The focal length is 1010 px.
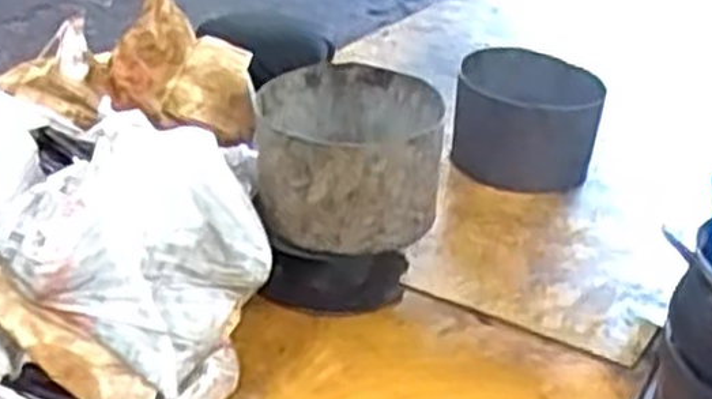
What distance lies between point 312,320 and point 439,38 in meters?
1.255

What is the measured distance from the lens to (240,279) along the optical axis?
141.0cm

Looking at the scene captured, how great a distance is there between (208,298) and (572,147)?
0.848 m

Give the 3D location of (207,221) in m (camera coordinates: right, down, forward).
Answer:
(-0.205, 0.030, 1.392)

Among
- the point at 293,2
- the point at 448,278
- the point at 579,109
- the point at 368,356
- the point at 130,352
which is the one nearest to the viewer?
the point at 130,352

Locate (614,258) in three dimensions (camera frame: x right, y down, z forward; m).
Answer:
(0.442, 0.100, 1.734)

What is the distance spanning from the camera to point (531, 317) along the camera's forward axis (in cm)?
157.5

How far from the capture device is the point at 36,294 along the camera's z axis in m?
1.255

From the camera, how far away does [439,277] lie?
1.639m

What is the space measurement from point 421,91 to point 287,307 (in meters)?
0.395

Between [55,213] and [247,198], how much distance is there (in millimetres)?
290

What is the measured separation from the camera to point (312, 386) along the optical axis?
1.355 metres

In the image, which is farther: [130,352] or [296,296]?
[296,296]

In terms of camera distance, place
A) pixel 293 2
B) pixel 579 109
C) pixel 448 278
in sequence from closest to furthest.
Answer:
pixel 448 278, pixel 579 109, pixel 293 2

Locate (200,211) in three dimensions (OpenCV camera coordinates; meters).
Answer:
(-0.213, 0.017, 1.384)

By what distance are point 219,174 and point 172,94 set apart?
0.552 feet

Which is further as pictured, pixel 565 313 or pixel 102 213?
pixel 565 313

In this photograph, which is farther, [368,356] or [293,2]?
[293,2]

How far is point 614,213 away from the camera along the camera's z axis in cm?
187.1

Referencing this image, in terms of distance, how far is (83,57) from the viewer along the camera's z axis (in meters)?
1.520

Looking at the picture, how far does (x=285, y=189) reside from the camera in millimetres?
1437

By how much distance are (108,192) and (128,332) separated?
0.189 m

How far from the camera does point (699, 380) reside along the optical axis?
1.162m
